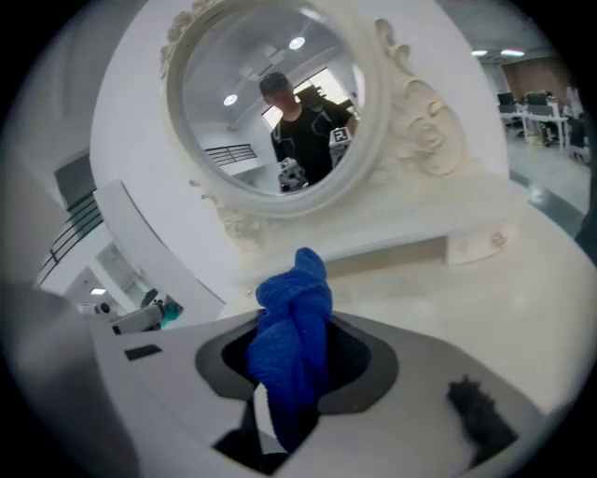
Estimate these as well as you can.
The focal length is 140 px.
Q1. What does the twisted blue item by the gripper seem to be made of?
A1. It seems to be made of soft fabric.

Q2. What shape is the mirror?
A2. Round

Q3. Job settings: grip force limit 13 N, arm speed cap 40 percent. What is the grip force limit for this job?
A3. 13 N

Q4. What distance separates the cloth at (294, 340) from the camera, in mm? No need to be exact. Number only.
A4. 64

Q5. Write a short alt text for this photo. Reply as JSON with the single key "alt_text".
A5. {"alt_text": "Wrist camera view of a gripper with a twisted blue cloth, facing a white dressing table mirror that reflects a person in a cap."}

